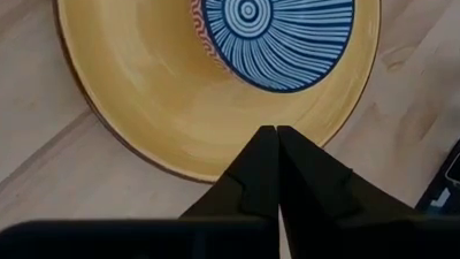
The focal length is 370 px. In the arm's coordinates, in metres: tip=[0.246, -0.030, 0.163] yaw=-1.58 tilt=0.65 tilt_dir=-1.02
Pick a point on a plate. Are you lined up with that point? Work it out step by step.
Plate: at (138, 103)
Going straight down, the gripper lands at: (128, 108)
Error right in the picture ≈ 0.008 m
Error up in the picture ≈ 0.004 m
Picture right, in the arm's axes = (cos(yaw), sin(yaw)) = (cos(-1.58), sin(-1.58)) = (-0.009, -1.000)
Picture up, in the arm's axes = (-sin(yaw), cos(yaw)) = (1.000, -0.009)
Move = error right × picture right + error up × picture up = 0.008 × (-0.009, -1.000) + 0.004 × (1.000, -0.009) = (0.004, -0.008) m
Target = tip + move = (0.246, -0.030) + (0.004, -0.008) = (0.250, -0.038) m
Length of the move = √(0.004² + (-0.008)²) = 0.009 m
Lined up (within 0.02 m)? 0.009 < 0.02, so yes
